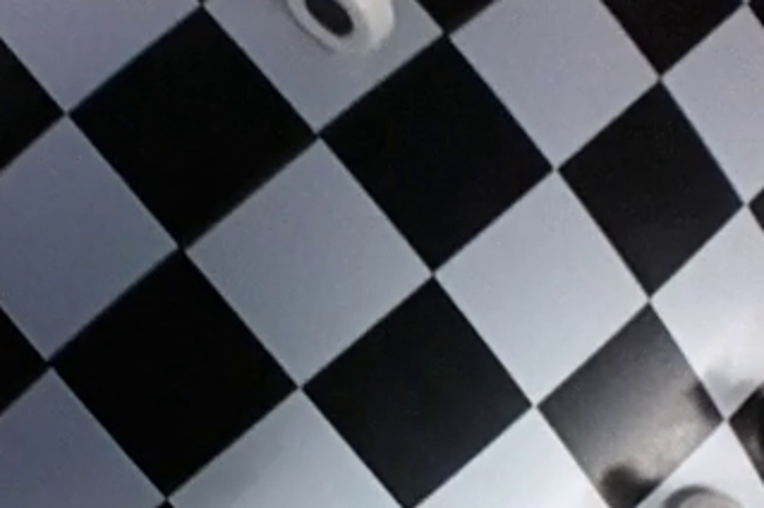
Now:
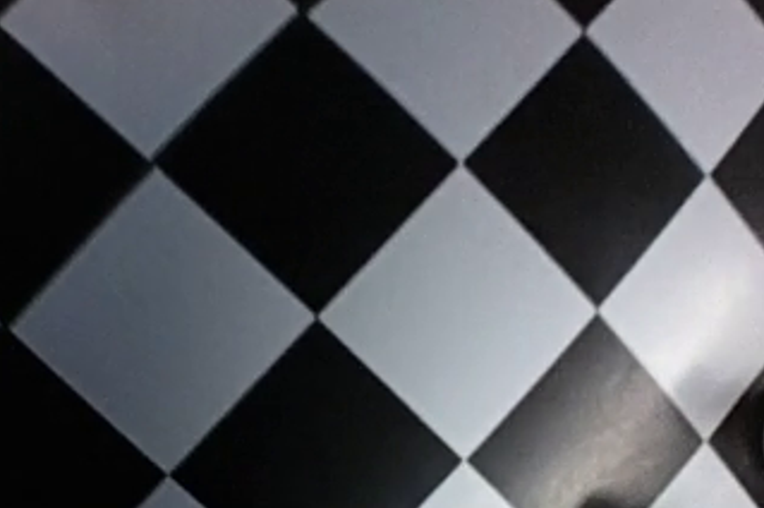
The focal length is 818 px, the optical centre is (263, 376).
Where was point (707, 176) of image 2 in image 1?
[745, 205]
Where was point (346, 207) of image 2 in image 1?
[464, 191]
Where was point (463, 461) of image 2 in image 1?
[533, 406]
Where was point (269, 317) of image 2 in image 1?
[395, 270]
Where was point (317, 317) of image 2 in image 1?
[433, 274]
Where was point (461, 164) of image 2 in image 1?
[555, 170]
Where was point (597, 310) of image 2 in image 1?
[649, 299]
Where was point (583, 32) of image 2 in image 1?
[659, 78]
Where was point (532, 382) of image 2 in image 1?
[593, 350]
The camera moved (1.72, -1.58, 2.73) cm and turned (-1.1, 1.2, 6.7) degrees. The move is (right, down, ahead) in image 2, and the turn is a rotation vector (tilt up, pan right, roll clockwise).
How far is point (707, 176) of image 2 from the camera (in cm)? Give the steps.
Same point in image 1: (745, 205)
Lens distortion: too large to triangulate
Depth by eye ≈ 12.0 cm
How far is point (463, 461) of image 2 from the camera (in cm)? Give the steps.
Same point in image 1: (533, 406)
Lens distortion: too large to triangulate
Depth by eye ≈ 12.2 cm
